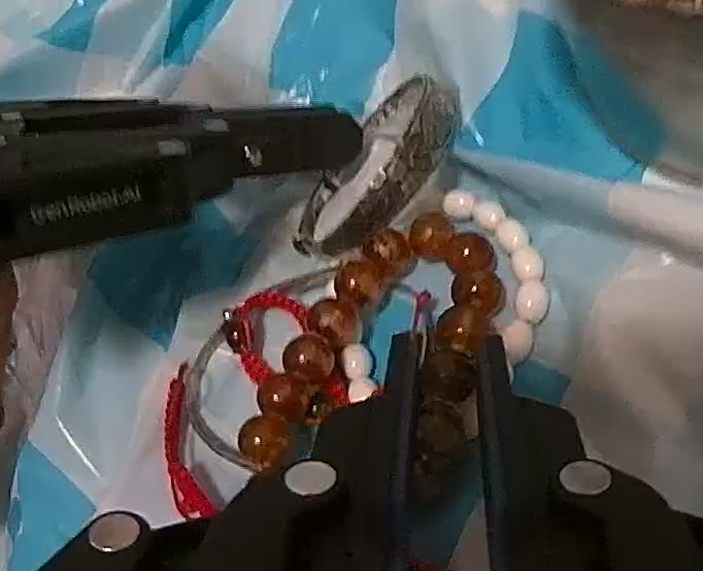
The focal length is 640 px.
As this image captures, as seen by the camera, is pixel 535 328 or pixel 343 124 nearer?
pixel 535 328

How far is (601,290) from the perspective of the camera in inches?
5.10

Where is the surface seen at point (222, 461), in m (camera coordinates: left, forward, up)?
(0.032, 0.150, -0.043)

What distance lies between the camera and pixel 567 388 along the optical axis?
4.94 inches

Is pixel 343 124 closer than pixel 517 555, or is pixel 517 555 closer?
pixel 517 555

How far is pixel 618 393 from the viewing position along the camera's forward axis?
11.8cm

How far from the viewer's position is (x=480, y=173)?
6.18 inches

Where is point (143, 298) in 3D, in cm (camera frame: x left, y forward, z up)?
(6.8, 20.1, -0.5)

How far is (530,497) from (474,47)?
0.130 m

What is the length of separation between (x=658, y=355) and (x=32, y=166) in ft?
0.437

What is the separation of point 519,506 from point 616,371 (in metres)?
0.053

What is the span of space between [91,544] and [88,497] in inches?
4.74

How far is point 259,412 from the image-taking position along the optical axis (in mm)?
150

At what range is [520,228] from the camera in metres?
0.147

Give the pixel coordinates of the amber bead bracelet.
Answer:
[404,306]

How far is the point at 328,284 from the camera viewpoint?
16.7 cm

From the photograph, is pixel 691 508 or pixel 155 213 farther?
pixel 155 213

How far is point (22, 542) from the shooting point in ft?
0.616
